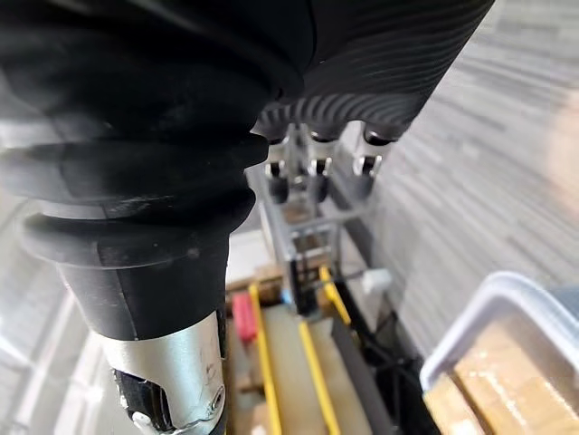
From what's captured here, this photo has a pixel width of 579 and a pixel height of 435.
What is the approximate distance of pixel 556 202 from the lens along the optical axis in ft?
2.181

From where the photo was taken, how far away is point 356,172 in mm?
149

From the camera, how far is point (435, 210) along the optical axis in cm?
108.9

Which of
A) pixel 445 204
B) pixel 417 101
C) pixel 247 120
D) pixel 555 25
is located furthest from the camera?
pixel 445 204

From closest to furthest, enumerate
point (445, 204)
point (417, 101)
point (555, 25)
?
point (417, 101) → point (555, 25) → point (445, 204)

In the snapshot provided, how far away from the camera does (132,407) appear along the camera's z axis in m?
0.075

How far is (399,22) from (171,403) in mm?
111

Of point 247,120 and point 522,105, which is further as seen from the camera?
point 522,105

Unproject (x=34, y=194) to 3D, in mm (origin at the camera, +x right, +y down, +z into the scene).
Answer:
(-45, -6, 50)

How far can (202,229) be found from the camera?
0.061 metres

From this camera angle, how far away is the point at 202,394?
82 mm

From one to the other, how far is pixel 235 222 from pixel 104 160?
0.030m

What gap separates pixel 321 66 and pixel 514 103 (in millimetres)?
889

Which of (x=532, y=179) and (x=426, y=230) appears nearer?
(x=532, y=179)

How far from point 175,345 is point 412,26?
95mm

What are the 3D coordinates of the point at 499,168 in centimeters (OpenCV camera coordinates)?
(61.2, -17.3, 78.1)

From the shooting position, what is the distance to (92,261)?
0.178ft

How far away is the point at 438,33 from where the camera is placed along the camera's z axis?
0.064 metres

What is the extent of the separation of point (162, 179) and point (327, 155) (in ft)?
0.389

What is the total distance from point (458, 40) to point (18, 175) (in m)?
0.100

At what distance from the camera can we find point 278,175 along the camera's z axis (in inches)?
6.17

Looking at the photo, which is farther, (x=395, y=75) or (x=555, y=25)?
(x=555, y=25)

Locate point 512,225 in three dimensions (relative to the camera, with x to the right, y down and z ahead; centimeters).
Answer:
(66.2, -1.1, 79.7)
